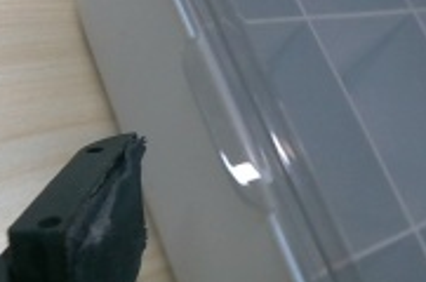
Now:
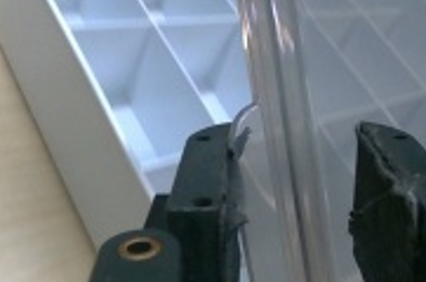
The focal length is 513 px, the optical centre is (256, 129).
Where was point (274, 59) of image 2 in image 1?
moved
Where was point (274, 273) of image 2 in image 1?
moved
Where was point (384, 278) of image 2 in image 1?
on the gripper
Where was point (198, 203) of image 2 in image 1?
on the gripper
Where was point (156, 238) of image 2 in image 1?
on the gripper
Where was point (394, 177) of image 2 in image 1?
on the gripper
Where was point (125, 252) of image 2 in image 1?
on the gripper
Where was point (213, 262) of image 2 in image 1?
on the gripper
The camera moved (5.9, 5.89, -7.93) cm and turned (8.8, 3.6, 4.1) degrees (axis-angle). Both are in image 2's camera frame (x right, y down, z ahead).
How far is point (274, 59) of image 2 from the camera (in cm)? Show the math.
Same point in image 1: it moved, so can't triangulate
Estimated depth ≈ 9.5 cm
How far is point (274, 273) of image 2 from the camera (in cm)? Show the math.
Same point in image 1: it moved, so can't triangulate
Estimated depth ≈ 10.0 cm
